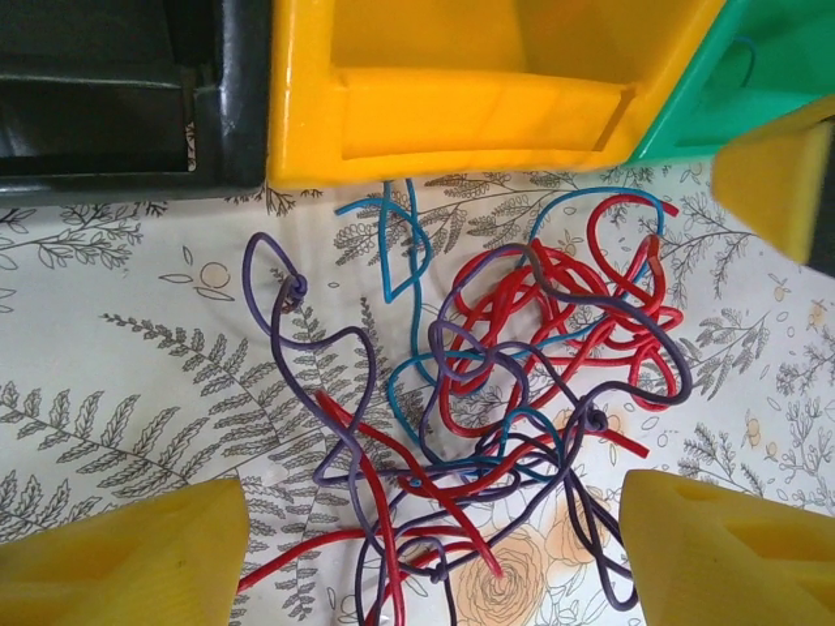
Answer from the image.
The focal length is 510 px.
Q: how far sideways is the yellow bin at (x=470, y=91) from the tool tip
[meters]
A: 0.010 metres right
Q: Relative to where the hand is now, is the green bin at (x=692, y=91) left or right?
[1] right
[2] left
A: [1]
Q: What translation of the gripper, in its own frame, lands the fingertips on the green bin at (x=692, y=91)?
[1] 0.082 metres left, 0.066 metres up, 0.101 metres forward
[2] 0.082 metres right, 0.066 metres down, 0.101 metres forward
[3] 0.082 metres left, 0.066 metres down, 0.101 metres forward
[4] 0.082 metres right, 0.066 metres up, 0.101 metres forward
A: [4]
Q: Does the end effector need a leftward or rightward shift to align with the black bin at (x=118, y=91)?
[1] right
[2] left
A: [2]
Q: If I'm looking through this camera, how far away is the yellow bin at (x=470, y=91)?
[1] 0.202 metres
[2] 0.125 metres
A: [2]
